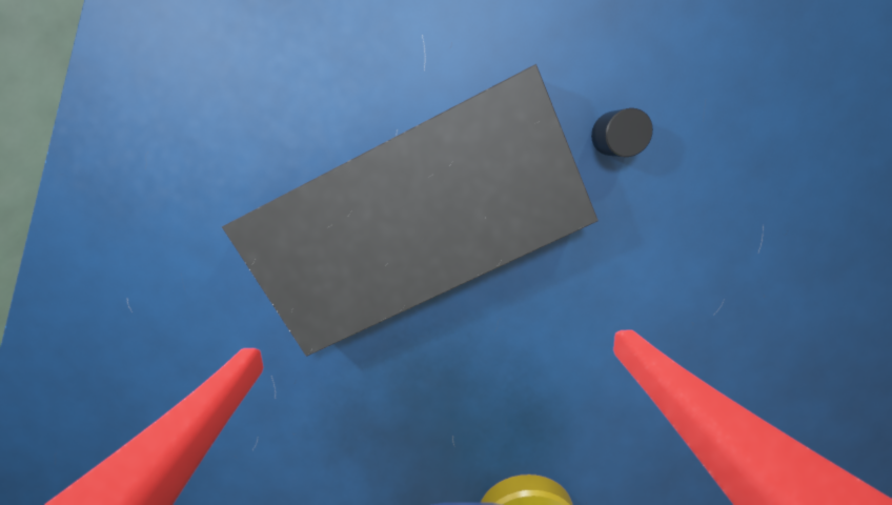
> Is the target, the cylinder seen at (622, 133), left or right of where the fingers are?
right
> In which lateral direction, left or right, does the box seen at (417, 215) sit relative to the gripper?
left
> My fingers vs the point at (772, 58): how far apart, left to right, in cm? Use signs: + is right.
23.5
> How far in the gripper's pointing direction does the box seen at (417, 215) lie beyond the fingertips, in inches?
6.4
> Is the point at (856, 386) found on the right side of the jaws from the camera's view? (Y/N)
Y
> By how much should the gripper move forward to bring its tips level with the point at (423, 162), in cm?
16.4
